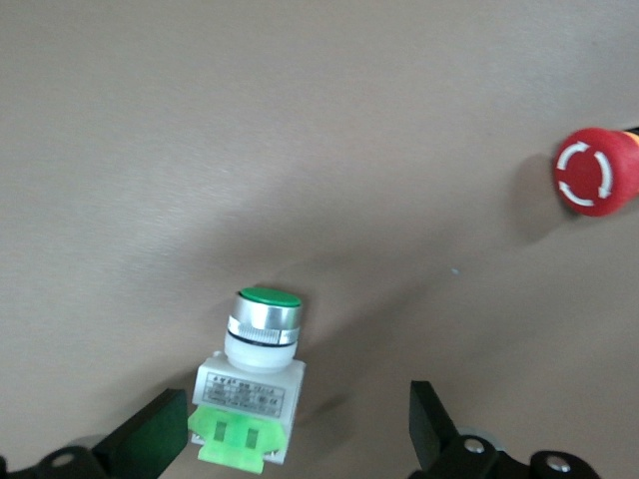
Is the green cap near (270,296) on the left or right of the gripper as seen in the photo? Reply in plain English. Relative to the end effector, the green cap near (270,296) falls on the left.
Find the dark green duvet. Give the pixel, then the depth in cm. This photo doesn't show any dark green duvet.
